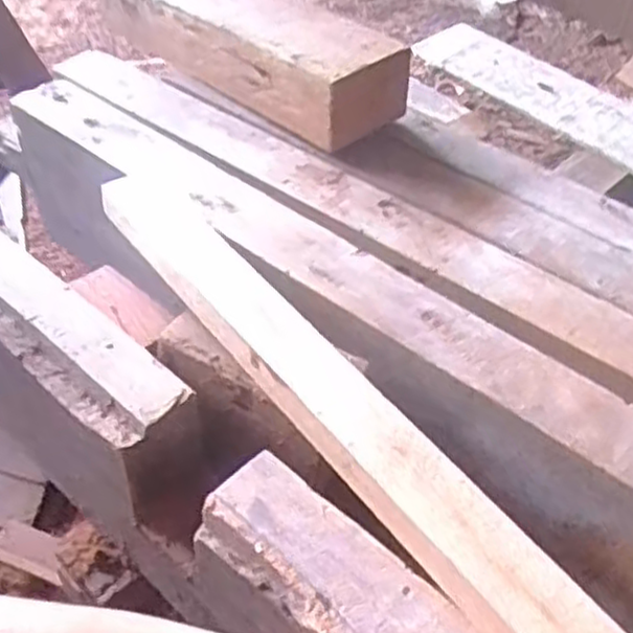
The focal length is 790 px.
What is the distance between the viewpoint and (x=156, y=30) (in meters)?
0.702

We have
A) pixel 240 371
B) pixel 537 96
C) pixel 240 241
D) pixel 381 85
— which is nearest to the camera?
pixel 240 371

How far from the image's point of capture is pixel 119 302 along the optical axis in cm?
51.9

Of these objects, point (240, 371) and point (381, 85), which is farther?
point (381, 85)

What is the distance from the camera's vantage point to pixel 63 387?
17.92 inches

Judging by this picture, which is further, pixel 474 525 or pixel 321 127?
pixel 321 127

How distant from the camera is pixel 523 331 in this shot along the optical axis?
495mm

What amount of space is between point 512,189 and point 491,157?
4.4 centimetres

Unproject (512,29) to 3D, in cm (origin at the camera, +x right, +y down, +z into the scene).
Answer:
(43.6, -63.9, 174.3)

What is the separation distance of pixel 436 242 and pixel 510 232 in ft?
0.178

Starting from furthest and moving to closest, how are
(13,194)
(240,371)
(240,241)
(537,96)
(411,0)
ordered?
1. (411,0)
2. (13,194)
3. (537,96)
4. (240,241)
5. (240,371)

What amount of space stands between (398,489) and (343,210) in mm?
239

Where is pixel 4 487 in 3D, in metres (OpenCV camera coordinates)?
(-0.328, 0.179, 0.849)

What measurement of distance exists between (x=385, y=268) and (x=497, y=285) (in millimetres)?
73

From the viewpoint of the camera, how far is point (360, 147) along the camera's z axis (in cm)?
60.5

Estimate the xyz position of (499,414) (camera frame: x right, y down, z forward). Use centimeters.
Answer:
(10.4, 5.6, 44.9)

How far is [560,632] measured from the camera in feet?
1.064

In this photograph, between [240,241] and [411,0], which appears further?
[411,0]

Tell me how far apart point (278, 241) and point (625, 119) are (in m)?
0.598

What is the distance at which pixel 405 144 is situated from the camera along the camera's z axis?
23.90 inches

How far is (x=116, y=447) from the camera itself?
423mm

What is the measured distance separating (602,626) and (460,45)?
84.3 centimetres

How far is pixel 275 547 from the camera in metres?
0.376
